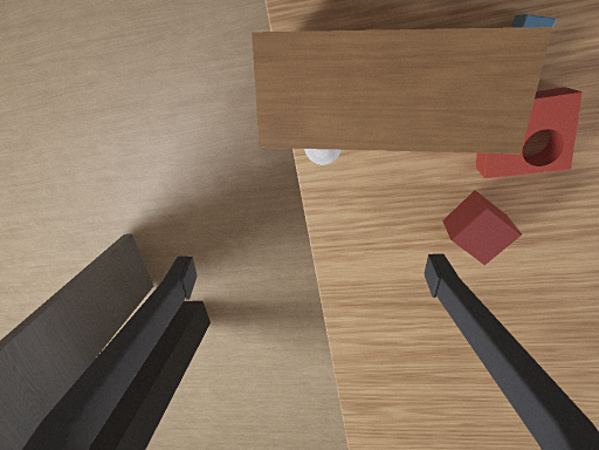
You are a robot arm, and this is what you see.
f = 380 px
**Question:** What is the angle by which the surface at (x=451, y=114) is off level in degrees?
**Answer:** 0 deg.

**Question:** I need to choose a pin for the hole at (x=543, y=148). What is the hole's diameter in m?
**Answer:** 0.04 m.

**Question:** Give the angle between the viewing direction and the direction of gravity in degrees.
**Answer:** 28 deg.

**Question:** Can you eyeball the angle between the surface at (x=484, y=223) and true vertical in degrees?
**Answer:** 90 deg.

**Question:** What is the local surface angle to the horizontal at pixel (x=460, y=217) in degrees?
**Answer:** 90 deg.

